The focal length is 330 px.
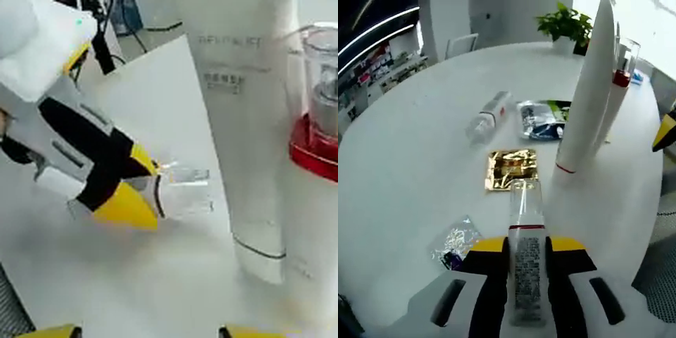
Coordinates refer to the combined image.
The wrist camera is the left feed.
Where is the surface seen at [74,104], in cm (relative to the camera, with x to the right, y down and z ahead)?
(-7.5, -5.2, 25.5)

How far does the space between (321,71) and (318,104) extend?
13 mm

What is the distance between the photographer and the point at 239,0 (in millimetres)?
116

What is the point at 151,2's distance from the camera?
3362 millimetres

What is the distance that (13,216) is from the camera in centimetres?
35.0

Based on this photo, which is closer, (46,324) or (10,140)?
(10,140)

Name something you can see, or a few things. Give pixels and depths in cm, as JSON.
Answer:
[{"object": "pump bottle", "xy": [334, 176], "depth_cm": 11.0}]

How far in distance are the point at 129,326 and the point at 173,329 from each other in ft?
0.105

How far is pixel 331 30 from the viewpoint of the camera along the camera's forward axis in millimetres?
104

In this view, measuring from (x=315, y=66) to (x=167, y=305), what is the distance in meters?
0.182

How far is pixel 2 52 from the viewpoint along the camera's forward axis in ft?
0.538

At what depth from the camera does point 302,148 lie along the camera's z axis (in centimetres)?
11.8

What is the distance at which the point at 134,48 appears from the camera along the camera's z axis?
130.93 inches

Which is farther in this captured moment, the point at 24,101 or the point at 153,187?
the point at 153,187

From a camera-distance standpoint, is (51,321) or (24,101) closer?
(24,101)

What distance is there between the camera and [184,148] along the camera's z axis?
365 mm

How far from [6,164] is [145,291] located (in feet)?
1.097

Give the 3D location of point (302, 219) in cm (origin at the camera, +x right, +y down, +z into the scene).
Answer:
(5.8, 2.1, 13.4)
